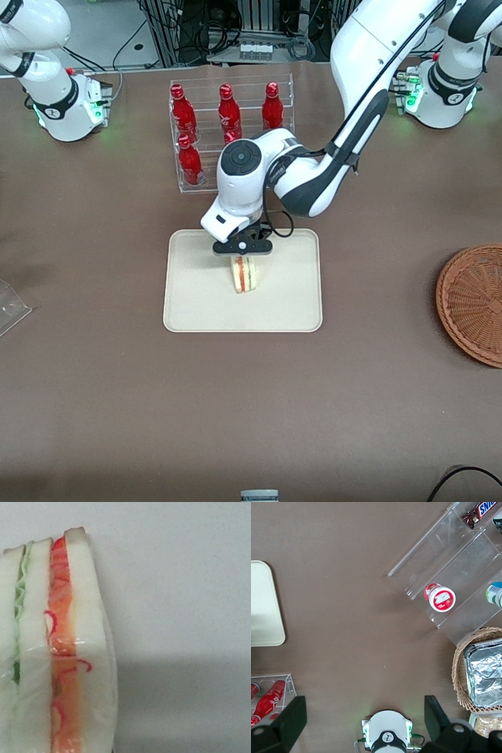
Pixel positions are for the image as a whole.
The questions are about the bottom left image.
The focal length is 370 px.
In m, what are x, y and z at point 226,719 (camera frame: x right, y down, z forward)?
(0.060, 0.056, 0.228)

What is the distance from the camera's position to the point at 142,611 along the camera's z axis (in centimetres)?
21.2

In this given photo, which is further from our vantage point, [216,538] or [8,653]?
[216,538]

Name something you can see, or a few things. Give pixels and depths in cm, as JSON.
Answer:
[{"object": "sandwich", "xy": [50, 679], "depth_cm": 12.6}]

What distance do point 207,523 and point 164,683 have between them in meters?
0.09

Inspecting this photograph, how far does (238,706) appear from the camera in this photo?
22.9cm

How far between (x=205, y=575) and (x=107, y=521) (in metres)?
0.06

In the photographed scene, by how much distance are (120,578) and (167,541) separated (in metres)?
0.03

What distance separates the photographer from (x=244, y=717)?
0.23 meters

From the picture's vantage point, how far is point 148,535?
209 mm

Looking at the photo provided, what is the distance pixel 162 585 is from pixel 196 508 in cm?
4.7

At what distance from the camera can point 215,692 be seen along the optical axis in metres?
0.23

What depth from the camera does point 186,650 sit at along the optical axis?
0.720ft

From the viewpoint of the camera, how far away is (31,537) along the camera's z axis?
0.20 m

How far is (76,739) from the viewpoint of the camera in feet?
0.40

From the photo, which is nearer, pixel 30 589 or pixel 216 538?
pixel 30 589

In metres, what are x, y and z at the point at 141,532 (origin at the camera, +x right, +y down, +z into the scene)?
(0.008, -0.052, 0.208)

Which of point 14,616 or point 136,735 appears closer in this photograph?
point 14,616
